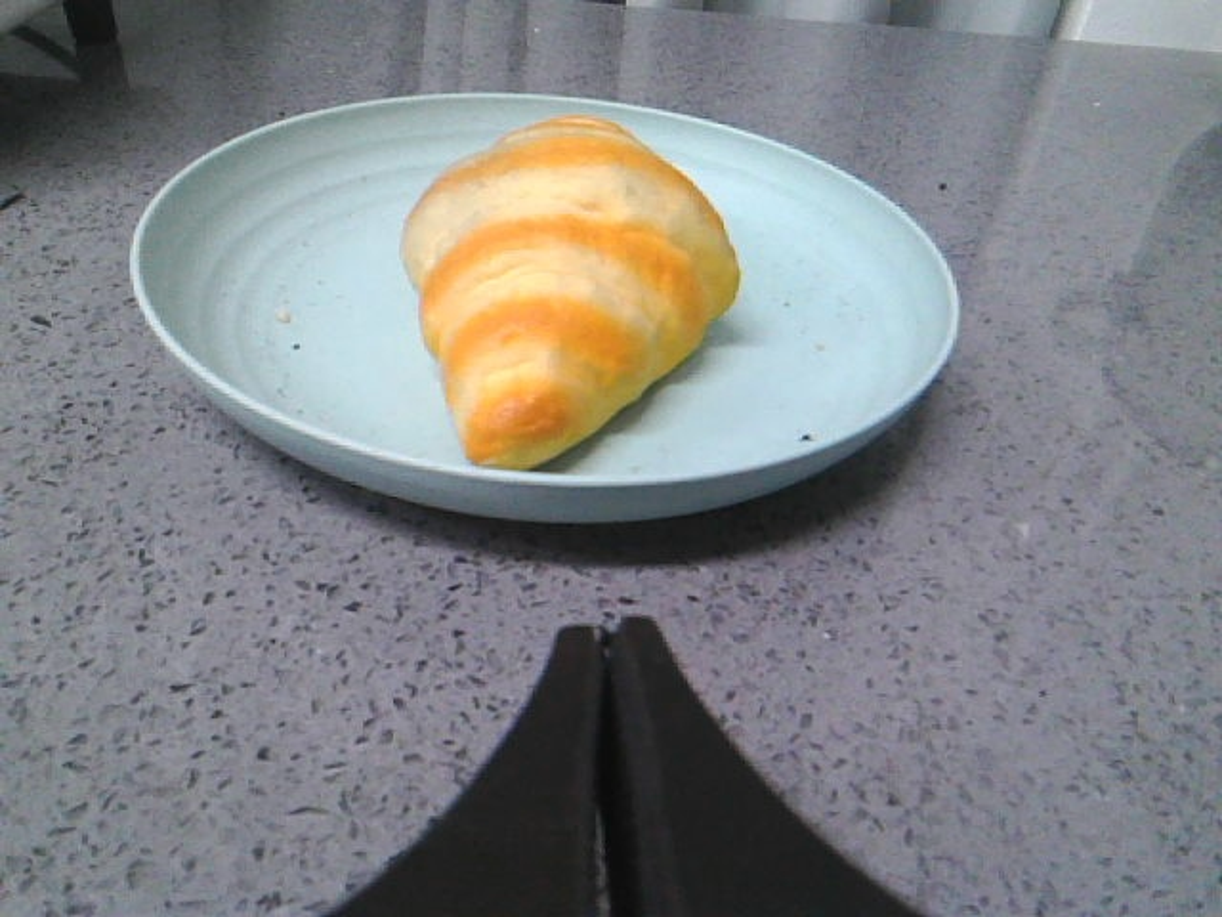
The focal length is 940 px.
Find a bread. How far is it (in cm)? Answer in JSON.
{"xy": [568, 277], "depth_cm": 20.2}
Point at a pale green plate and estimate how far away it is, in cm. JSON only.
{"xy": [841, 363], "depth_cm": 24.7}
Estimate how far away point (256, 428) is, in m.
0.181
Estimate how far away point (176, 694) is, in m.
0.155
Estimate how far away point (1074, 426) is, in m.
0.243
